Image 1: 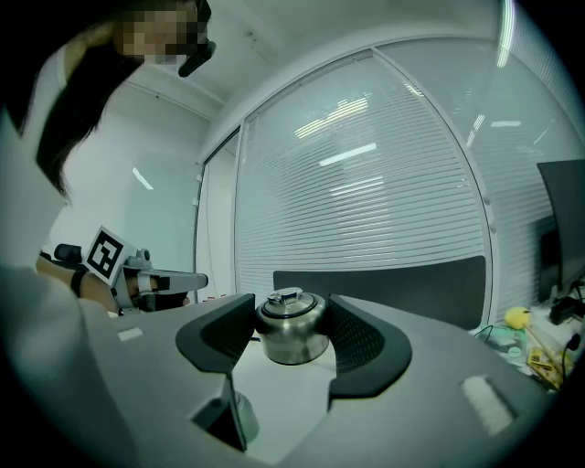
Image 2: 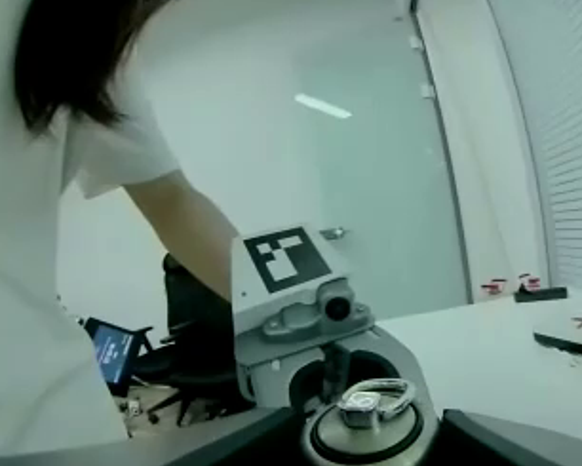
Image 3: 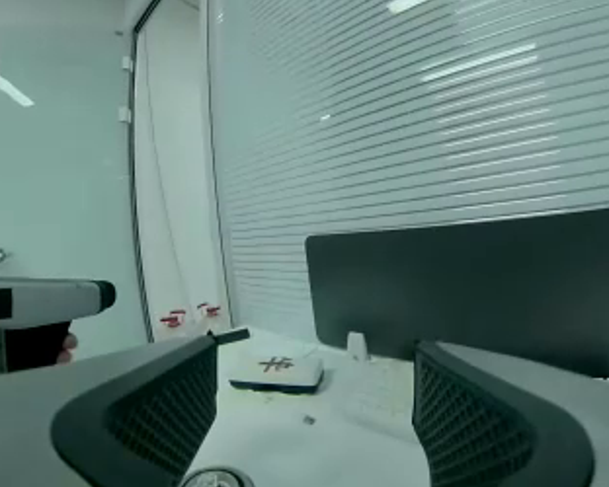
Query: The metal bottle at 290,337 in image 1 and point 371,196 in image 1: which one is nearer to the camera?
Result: It looks like the metal bottle at 290,337 in image 1 is nearer.
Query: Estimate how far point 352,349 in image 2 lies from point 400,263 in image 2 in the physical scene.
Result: Just about 1540 millimeters.
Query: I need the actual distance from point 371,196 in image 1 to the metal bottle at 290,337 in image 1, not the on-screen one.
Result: Roughly 520 millimeters in a straight line.
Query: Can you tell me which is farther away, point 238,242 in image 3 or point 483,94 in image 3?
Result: That's point 238,242 in image 3.
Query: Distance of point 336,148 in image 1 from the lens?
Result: I'd estimate 564 millimeters.
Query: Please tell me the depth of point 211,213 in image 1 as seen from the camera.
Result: Point 211,213 in image 1 sits about 1675 millimeters away.
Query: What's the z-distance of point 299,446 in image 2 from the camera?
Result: About 81 millimeters from the camera.
